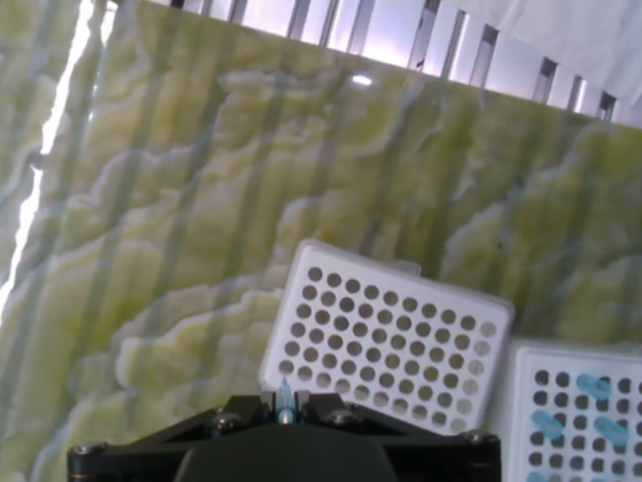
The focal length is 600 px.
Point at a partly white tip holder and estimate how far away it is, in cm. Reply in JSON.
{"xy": [388, 336], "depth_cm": 31.7}
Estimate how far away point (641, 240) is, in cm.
36.6
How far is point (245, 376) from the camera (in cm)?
37.6
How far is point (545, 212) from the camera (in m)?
0.37
